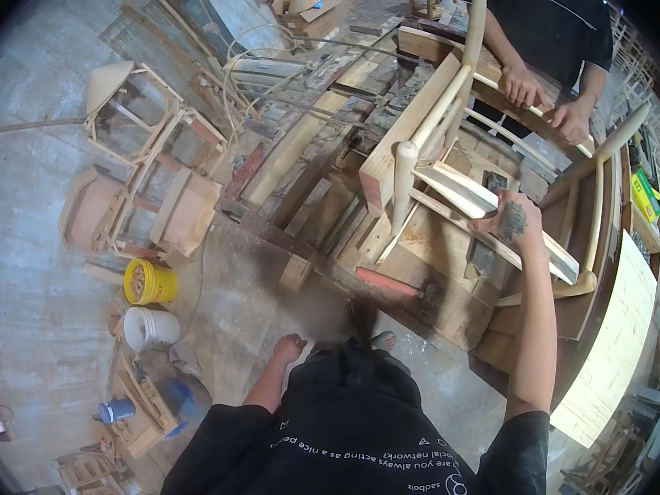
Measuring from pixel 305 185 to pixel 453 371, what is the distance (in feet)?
3.97

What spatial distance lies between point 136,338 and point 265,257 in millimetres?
1128

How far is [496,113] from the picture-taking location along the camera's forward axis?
78.8cm

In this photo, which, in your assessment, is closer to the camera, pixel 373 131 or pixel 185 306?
pixel 373 131

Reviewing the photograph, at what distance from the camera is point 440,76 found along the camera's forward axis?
45.7 centimetres

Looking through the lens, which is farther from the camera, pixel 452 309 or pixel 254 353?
pixel 254 353

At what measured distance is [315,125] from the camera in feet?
2.00

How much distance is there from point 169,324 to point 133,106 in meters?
1.54

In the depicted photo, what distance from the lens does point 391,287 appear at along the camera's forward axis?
813 mm

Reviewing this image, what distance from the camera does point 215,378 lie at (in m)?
1.43

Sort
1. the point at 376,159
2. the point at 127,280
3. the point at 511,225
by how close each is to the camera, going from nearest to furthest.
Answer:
the point at 511,225 → the point at 376,159 → the point at 127,280

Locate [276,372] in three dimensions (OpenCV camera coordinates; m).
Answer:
(-0.119, 0.284, 0.519)

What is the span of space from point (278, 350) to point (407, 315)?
0.44 meters

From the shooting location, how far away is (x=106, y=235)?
1.22 m

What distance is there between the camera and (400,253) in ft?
2.68

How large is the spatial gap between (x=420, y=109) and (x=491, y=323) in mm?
697

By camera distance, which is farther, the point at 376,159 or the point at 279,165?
the point at 279,165

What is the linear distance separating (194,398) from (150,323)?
1.852ft

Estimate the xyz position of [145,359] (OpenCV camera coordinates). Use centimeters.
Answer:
(-131.7, 78.7, 132.4)

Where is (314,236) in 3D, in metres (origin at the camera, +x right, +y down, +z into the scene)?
(-0.056, -0.039, 0.919)

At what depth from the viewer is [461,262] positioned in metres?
0.77

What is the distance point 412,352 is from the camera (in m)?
1.25

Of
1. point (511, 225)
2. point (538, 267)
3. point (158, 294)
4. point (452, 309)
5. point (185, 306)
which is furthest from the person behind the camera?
point (185, 306)
